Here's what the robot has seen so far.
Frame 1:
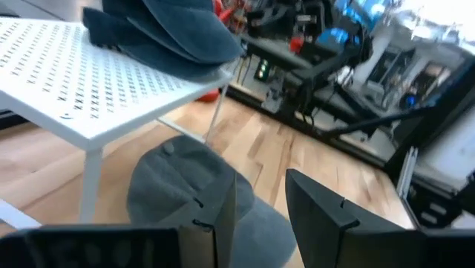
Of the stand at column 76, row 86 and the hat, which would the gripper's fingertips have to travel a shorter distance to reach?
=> The stand.
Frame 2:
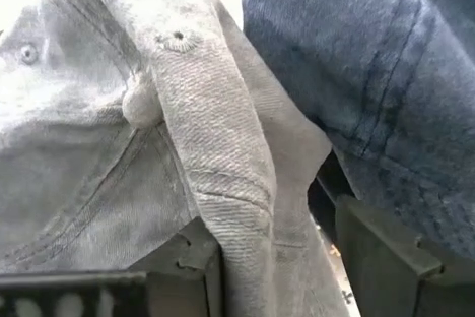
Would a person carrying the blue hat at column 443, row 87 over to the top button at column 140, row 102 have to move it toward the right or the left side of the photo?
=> Left.
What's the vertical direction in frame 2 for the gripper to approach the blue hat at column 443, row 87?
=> Up.
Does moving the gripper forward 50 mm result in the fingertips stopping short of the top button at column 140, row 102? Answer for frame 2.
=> No.
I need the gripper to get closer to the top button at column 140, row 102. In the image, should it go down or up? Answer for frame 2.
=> Up.
